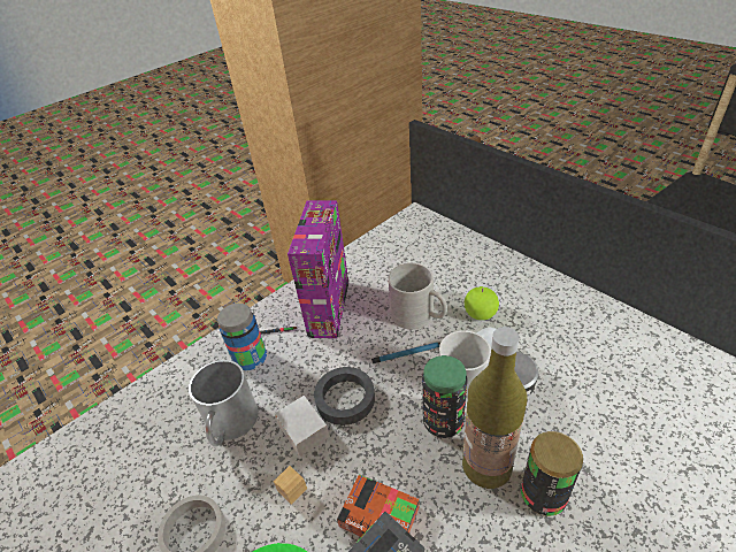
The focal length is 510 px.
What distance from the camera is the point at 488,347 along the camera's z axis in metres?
0.843

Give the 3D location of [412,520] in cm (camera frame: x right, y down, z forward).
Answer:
(6.3, 34.7, 72.1)

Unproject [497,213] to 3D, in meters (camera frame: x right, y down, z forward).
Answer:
(0.292, -0.141, 1.144)

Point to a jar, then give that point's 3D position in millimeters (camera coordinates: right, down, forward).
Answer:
(242,336), at (-223, 107, 900)

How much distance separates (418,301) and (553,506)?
40.8 centimetres

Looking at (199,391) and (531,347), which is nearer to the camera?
(199,391)

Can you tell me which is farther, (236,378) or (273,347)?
(273,347)

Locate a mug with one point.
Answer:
[413,304]

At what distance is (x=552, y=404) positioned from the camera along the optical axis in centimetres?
85.9

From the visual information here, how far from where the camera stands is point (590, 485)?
752 millimetres

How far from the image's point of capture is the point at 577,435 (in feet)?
2.668

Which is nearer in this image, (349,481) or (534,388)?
(349,481)

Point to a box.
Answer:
(320, 268)

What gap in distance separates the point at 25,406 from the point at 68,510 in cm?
138.9

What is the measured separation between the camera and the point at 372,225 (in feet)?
6.698

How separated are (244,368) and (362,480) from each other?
32.7cm

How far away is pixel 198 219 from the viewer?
2.755 metres

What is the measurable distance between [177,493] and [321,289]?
403 mm

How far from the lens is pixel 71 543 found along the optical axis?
2.468 ft

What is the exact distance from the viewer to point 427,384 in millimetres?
759
